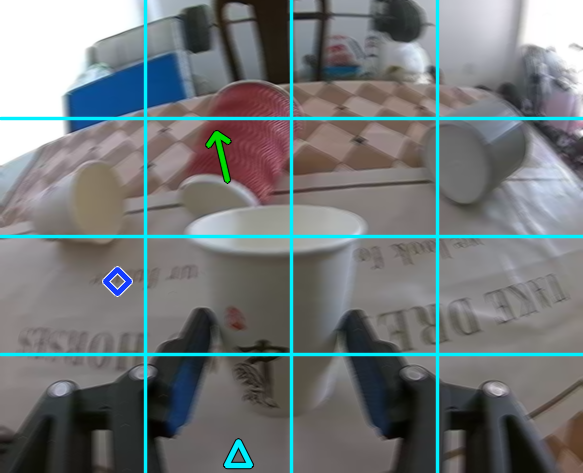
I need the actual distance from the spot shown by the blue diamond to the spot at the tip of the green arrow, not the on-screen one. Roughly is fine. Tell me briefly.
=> That's roughly 14 centimetres.
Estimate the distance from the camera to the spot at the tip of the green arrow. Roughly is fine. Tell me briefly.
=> I'd say 21 centimetres.
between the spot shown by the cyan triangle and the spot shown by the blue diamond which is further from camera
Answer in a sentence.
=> It would be the spot shown by the blue diamond.
